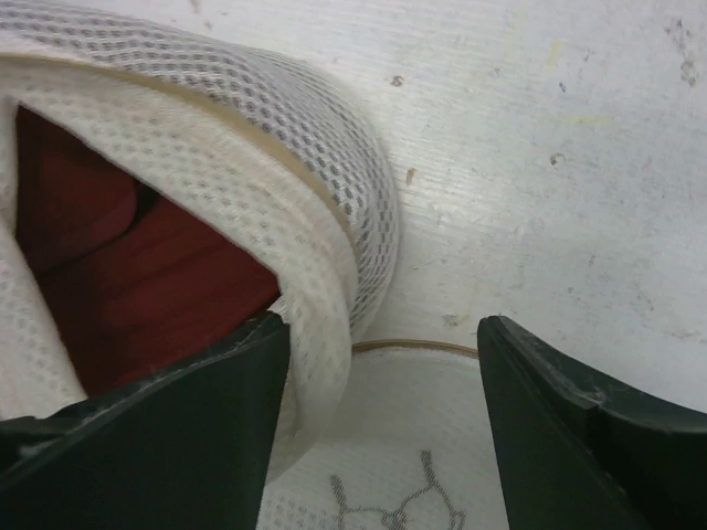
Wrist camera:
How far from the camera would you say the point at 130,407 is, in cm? 7.7 centimeters
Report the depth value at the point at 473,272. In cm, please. 20.2 centimeters
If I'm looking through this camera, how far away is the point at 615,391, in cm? 8.1 centimeters
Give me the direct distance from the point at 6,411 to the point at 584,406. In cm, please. 17.7 centimeters
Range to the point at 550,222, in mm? 195 millimeters
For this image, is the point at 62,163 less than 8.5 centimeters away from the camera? no
